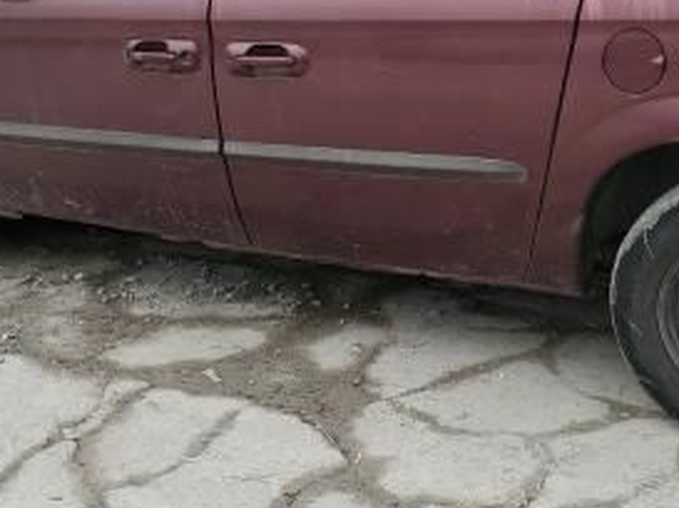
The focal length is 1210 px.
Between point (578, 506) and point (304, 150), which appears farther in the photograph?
point (304, 150)

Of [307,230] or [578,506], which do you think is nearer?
[578,506]

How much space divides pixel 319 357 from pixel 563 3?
1.35 meters

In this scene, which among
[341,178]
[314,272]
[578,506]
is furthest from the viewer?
[314,272]

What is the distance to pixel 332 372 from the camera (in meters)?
3.51

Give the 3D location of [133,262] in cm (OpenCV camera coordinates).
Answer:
(-73, 3, 443)

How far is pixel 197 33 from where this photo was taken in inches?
133

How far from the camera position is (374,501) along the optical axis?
2894 millimetres

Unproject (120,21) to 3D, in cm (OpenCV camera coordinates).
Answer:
(-62, -67, 353)

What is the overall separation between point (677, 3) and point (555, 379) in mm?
1182

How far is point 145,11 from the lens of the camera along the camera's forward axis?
3471 mm

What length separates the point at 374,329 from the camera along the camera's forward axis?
374 centimetres

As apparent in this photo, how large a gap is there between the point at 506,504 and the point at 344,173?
99 cm

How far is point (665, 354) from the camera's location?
2938 mm

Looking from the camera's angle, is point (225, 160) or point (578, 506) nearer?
point (578, 506)

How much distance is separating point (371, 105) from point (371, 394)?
81 centimetres

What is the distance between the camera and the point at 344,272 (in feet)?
13.6

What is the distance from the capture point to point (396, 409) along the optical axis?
10.8 feet

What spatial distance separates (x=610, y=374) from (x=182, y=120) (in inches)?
55.7

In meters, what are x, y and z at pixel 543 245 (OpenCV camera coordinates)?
(0.52, -0.02, 3.07)

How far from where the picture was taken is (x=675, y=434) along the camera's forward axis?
3.03 meters

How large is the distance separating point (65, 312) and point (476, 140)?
1.69 m

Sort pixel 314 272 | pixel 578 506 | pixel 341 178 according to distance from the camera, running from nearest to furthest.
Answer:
pixel 578 506 → pixel 341 178 → pixel 314 272
